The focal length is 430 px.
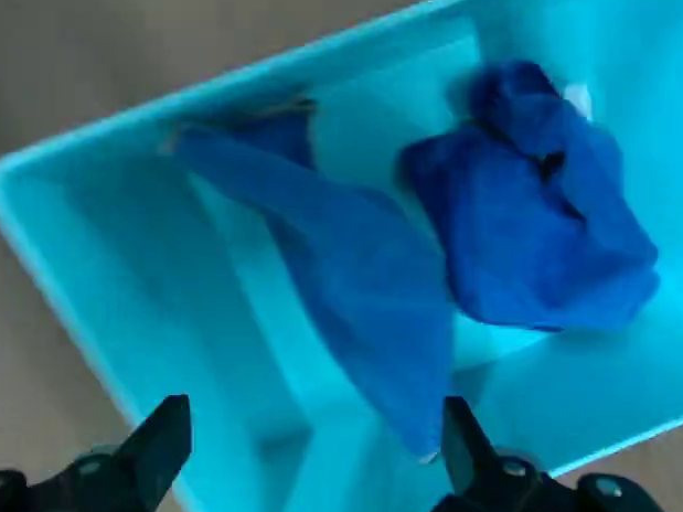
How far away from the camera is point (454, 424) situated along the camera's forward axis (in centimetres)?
12.0

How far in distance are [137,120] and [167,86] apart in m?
0.103

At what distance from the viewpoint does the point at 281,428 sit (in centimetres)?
29.5

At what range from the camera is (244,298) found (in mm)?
270

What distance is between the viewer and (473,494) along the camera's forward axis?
84 millimetres

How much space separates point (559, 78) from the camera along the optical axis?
0.869 ft

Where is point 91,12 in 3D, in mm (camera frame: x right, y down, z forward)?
(-131, -127, 225)

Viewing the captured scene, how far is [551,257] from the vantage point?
23.2cm

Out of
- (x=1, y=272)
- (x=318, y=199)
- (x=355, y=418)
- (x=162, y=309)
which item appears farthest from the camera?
(x=355, y=418)

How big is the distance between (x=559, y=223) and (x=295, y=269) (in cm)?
14.3

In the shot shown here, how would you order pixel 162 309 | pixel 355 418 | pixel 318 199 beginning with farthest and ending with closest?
pixel 355 418
pixel 162 309
pixel 318 199

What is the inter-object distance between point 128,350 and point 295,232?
9.3 centimetres

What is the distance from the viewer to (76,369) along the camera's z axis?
10.64 inches

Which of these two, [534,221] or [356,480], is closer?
[534,221]

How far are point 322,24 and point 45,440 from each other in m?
0.317

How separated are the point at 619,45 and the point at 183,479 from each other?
33.3cm

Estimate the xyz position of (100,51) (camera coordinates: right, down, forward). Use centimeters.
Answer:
(-12.9, -11.0, 22.9)

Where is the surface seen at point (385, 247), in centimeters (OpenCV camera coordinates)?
(2.2, -0.4, 21.3)

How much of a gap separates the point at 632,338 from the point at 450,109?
201mm

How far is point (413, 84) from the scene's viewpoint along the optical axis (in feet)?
0.834

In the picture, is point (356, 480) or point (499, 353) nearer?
point (356, 480)

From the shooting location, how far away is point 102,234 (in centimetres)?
20.2
